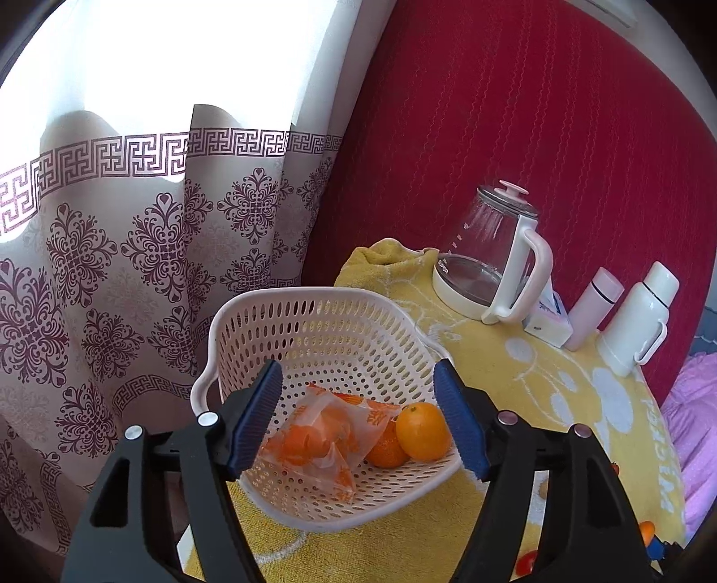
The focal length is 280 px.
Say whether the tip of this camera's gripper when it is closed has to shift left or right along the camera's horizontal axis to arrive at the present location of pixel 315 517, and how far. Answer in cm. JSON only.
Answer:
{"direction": "left", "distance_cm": 2.0}

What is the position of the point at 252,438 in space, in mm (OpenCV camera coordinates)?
(-33, 47, 76)

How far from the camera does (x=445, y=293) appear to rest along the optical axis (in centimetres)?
41.7

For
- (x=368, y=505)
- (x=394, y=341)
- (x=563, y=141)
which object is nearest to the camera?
(x=368, y=505)

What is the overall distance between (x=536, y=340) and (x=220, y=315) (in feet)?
1.518

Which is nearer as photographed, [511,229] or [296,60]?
[511,229]

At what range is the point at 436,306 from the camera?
402mm

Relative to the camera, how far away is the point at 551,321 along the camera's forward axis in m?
0.378

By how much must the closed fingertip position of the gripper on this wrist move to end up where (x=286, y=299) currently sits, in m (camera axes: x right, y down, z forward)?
(-0.053, -0.031, 0.078)

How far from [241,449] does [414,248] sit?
2.654ft

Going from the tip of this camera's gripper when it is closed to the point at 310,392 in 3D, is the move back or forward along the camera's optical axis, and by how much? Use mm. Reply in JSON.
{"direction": "forward", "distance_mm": 52}

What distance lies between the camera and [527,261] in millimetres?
325

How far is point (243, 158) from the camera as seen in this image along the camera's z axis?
409 millimetres

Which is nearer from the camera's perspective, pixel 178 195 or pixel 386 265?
pixel 178 195

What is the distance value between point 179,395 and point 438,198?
2.706ft

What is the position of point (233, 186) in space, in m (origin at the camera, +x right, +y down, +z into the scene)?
(-0.219, -0.192, 0.432)

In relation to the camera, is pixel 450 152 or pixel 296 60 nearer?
pixel 296 60

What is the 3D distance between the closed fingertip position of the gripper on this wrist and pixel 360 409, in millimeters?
68

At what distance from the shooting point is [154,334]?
1.104 feet

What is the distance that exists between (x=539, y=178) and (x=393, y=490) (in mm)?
874

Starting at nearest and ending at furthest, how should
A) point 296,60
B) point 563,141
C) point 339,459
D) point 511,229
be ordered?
point 339,459
point 511,229
point 296,60
point 563,141

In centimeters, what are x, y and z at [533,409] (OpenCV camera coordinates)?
(22.0, 14.2, 26.6)

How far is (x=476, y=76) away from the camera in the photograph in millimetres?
602

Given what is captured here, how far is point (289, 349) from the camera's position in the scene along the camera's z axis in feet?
0.762

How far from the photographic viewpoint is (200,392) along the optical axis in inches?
4.83

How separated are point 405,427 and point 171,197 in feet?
1.078

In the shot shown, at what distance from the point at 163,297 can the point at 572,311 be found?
2.189 ft
